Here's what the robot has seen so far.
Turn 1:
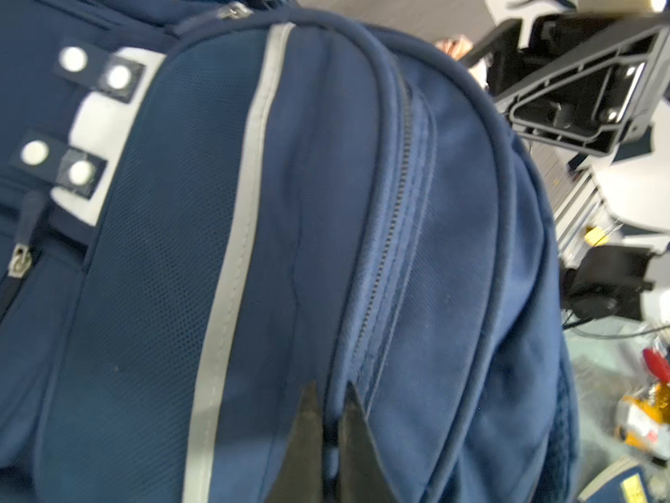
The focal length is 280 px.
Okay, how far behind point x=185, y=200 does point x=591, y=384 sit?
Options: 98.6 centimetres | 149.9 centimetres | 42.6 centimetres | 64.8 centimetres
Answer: 42.6 centimetres
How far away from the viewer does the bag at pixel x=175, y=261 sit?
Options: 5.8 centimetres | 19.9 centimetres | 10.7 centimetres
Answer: 10.7 centimetres
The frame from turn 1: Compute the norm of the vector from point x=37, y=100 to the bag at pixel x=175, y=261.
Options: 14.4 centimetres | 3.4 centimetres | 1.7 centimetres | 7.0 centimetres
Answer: 14.4 centimetres
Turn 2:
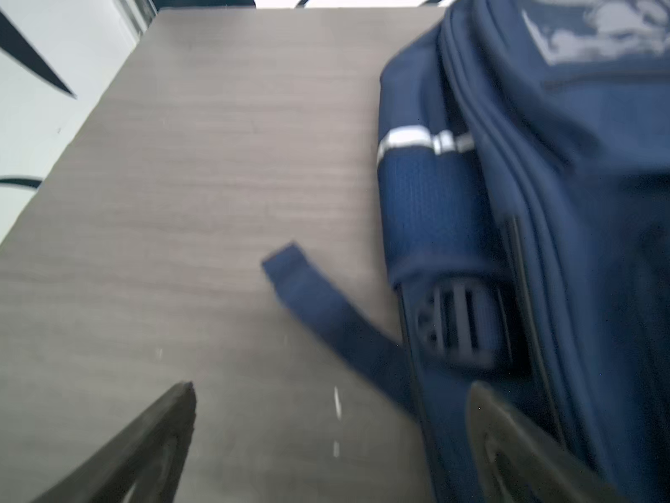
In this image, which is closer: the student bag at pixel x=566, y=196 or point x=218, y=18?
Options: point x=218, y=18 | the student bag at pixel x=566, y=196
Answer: the student bag at pixel x=566, y=196
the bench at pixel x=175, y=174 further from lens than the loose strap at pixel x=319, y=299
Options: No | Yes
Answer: Yes
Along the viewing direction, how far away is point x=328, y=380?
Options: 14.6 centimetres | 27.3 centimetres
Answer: 14.6 centimetres
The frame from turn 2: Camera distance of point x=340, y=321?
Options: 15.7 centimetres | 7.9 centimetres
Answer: 15.7 centimetres
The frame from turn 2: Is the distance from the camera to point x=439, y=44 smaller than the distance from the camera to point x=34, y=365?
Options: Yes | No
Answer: No
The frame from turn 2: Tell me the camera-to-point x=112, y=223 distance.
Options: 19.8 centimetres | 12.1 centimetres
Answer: 19.8 centimetres
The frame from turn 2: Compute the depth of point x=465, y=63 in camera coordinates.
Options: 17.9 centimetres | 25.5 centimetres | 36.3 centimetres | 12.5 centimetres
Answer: 17.9 centimetres
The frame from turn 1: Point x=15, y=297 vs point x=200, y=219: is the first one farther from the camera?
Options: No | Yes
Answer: Yes
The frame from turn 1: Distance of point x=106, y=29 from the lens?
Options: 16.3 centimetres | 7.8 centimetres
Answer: 16.3 centimetres
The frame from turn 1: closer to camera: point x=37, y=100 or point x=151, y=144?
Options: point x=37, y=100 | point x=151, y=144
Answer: point x=151, y=144
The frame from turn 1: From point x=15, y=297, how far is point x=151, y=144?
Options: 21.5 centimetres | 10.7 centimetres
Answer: 10.7 centimetres
